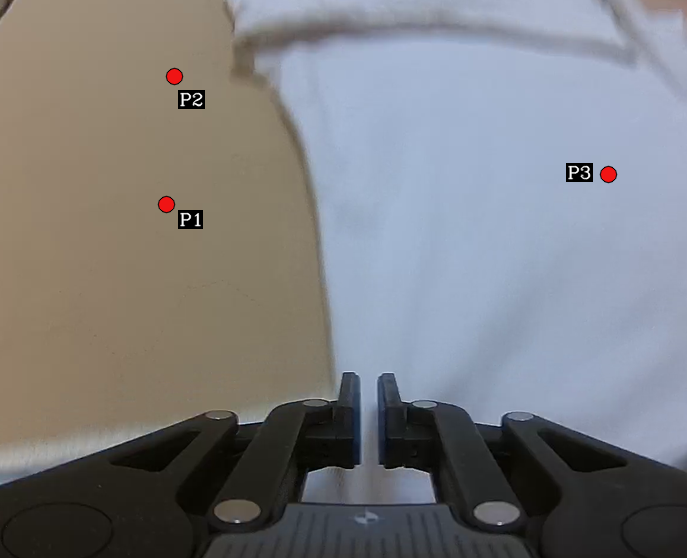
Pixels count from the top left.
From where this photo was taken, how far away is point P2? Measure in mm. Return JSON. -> {"estimate_mm": 379}
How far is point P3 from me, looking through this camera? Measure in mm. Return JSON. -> {"estimate_mm": 312}
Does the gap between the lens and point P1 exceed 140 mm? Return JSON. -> {"estimate": true}
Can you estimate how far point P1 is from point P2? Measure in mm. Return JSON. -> {"estimate_mm": 164}
